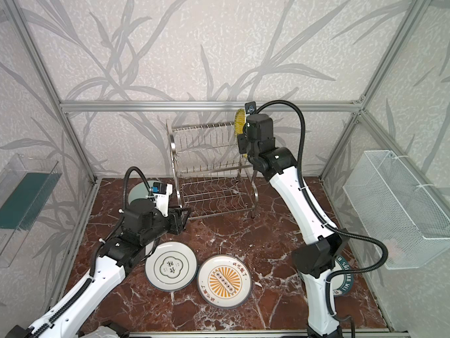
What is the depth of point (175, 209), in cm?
67.4
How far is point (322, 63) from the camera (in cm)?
87.2
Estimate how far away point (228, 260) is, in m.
0.934
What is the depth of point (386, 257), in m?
0.511
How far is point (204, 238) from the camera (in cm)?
101.5
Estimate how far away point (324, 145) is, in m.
1.151
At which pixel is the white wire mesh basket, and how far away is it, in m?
(394, 227), 0.807 m
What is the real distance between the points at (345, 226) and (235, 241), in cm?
53.3
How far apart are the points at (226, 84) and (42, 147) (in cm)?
72.8
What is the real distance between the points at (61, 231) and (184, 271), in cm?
54.8
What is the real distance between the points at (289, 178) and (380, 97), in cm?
65.6
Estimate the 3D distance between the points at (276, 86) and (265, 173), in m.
0.505
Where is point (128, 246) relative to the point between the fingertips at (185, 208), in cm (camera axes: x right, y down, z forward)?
-12.2, 7.8, -20.0
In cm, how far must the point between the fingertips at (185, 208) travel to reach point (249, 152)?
25.6
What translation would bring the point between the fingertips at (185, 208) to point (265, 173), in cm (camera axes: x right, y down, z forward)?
20.9, -9.5, -14.1
